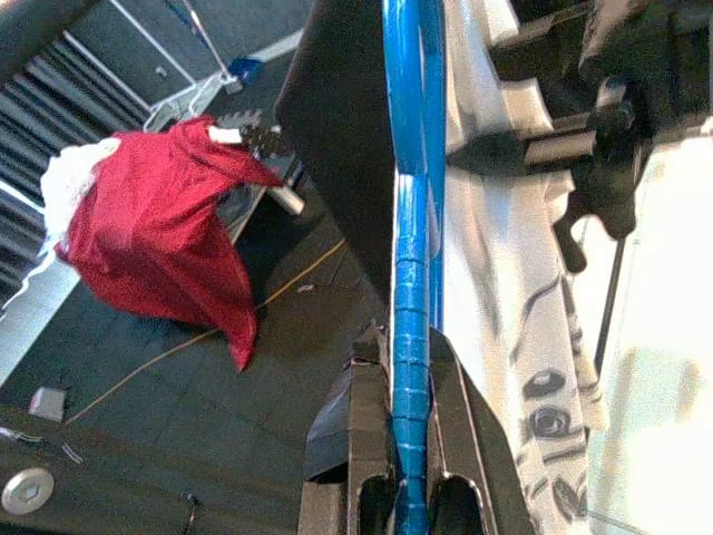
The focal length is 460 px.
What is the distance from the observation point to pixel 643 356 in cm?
78.5

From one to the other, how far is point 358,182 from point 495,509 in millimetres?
366

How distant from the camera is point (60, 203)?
1448 mm

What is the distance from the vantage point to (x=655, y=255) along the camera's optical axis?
0.85 meters

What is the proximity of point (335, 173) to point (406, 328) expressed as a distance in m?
0.34

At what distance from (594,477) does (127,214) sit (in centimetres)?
121.3

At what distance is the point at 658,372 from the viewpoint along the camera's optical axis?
2.493 ft

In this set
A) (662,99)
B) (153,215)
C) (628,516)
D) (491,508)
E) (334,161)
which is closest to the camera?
(491,508)

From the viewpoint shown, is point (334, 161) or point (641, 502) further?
point (641, 502)

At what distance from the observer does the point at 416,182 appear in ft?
0.29

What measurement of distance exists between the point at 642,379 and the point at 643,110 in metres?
0.74

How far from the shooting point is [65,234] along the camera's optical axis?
4.709 feet

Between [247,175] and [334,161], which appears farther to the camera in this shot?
[247,175]

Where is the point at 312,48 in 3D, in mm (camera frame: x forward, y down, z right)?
(338, -162, -36)

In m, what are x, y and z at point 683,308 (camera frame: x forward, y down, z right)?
(0.787, 0.080, 0.572)

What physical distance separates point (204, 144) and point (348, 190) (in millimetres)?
921

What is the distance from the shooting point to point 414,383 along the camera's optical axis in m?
0.08

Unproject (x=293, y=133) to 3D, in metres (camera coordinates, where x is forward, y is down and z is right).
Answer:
(0.387, -0.112, -0.057)

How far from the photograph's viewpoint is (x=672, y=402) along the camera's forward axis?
0.73m

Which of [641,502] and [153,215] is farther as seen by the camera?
[153,215]

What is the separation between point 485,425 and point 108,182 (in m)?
1.51

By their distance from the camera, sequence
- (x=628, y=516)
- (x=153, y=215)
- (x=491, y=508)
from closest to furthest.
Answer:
(x=491, y=508)
(x=628, y=516)
(x=153, y=215)

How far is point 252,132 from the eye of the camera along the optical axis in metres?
1.15
